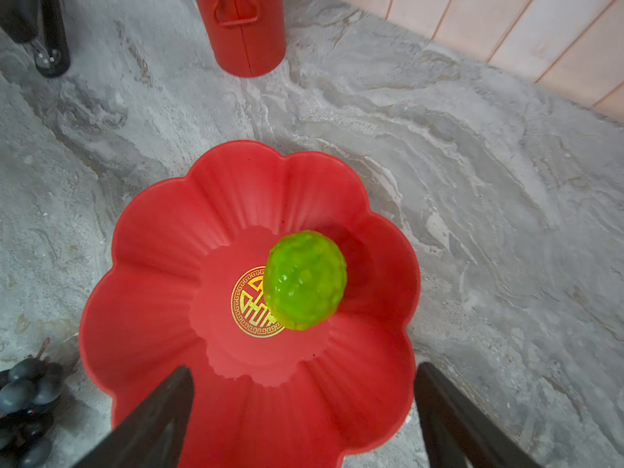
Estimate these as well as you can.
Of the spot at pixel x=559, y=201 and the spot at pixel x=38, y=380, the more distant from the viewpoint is the spot at pixel x=559, y=201.
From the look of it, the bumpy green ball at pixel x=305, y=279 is 18cm from the camera.
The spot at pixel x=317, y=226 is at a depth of 25cm.
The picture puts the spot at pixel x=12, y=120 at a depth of 29cm.
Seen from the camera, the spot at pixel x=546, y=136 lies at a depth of 30cm.
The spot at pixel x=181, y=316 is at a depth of 23cm.
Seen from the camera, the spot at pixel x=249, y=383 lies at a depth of 22cm.
